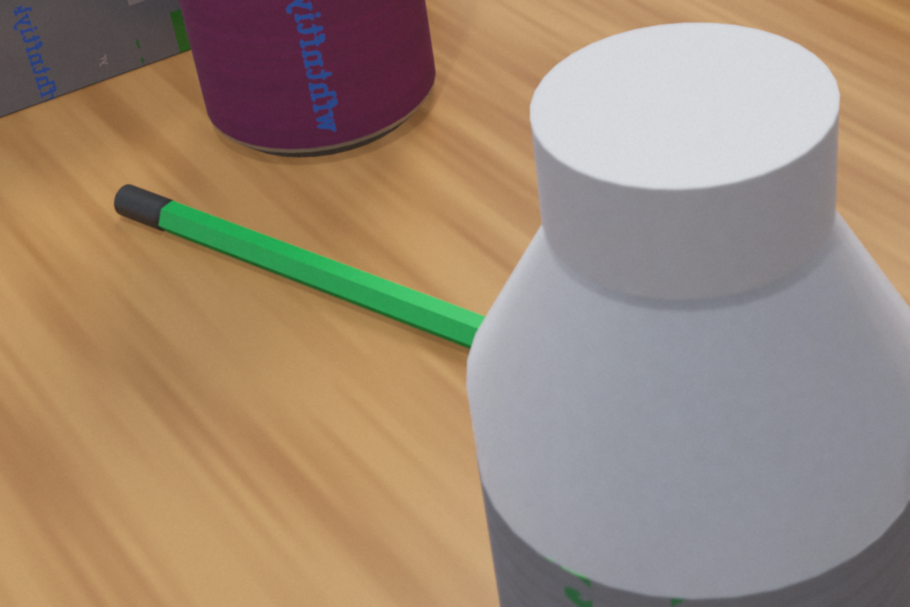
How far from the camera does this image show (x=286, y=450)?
29.1cm

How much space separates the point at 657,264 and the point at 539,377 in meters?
0.020

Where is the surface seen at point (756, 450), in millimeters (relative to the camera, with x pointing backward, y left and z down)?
(-162, -30, 14)

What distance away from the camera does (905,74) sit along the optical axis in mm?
361

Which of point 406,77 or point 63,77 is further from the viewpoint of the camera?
point 63,77

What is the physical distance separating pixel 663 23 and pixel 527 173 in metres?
0.066

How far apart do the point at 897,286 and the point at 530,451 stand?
155 millimetres

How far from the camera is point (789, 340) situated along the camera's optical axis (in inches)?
6.37

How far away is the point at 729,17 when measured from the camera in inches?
15.31

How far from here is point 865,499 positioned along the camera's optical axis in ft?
0.552

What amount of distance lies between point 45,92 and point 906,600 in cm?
26.7

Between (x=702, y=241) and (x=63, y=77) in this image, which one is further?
(x=63, y=77)

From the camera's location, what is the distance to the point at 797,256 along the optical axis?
0.524 ft

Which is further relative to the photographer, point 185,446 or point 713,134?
point 185,446

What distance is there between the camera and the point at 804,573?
17.0cm

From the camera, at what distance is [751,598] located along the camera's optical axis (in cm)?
17.0

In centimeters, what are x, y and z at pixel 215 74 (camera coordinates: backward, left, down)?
(-35.5, 5.1, -4.9)
